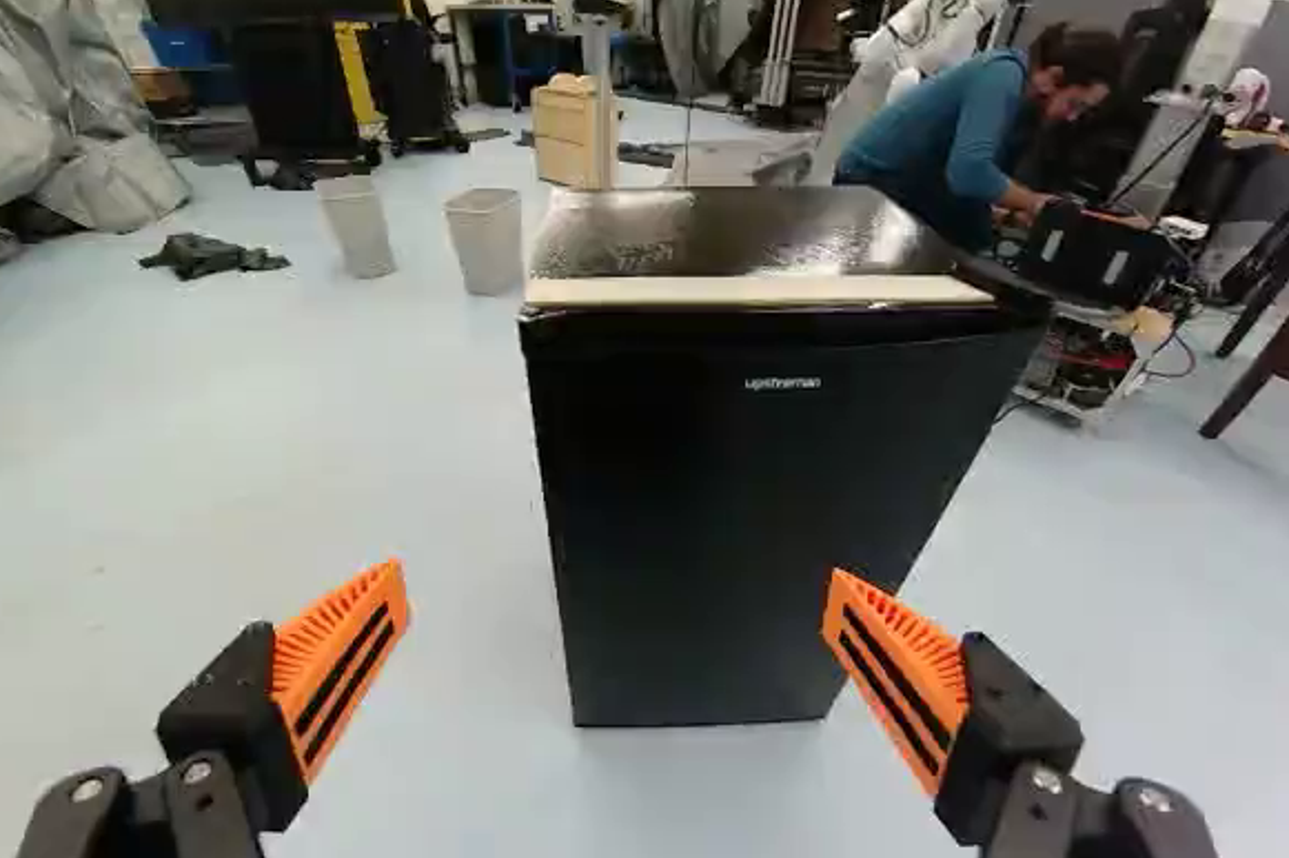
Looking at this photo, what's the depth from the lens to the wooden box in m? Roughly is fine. Approx. 3.3 m.
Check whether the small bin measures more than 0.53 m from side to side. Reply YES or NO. NO.
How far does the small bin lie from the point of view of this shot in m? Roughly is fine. Approx. 2.3 m.
